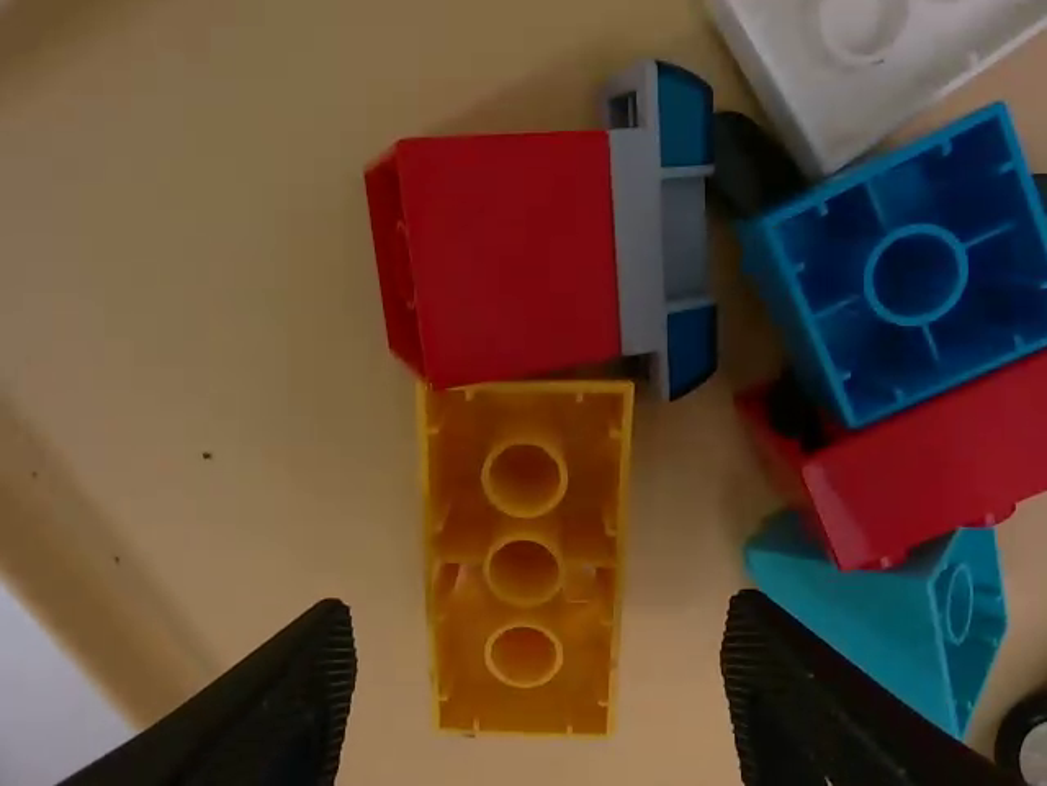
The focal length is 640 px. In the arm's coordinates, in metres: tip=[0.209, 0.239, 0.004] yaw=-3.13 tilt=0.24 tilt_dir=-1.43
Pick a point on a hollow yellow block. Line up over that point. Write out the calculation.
Hollow yellow block: pixel (524, 696)
Where the gripper would land: (543, 581)
Error right in the image: about -0.003 m
Error up in the image: about -0.026 m
Image right, in the arm's axes = (cos(yaw), sin(yaw)) = (cos(-3.13), sin(-3.13)) = (-1.000, -0.012)
Image up, in the arm's axes = (-sin(yaw), cos(yaw)) = (0.012, -1.000)
Move = error right * image right + error up * image up = -0.003 * (-1.000, -0.012) + (-0.026) * (0.012, -1.000) = (0.003, 0.026) m
New position = tip + move = (0.209, 0.239) + (0.003, 0.026) = (0.212, 0.265) m
Length of the move = sqrt(0.003^2 + 0.026^2) = 0.026 m
Lined up to begin with (within 0.02 m)? 0.026 >= 0.02, so no
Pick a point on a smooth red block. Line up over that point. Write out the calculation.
Smooth red block: pixel (511, 254)
Where the gripper would land: (543, 581)
Error right in the image: about -0.004 m
Error up in the image: about 0.054 m
Image right, in the arm's axes = (cos(yaw), sin(yaw)) = (cos(-3.13), sin(-3.13)) = (-1.000, -0.012)
Image up, in the arm's axes = (-sin(yaw), cos(yaw)) = (0.012, -1.000)
Move = error right * image right + error up * image up = -0.004 * (-1.000, -0.012) + 0.054 * (0.012, -1.000) = (0.005, -0.054) m
New position = tip + move = (0.209, 0.239) + (0.005, -0.054) = (0.214, 0.185) m
Length of the move = sqrt(0.005^2 + (-0.054)^2) = 0.054 m
Lined up to begin with (within 0.02 m)? 0.054 >= 0.02, so no
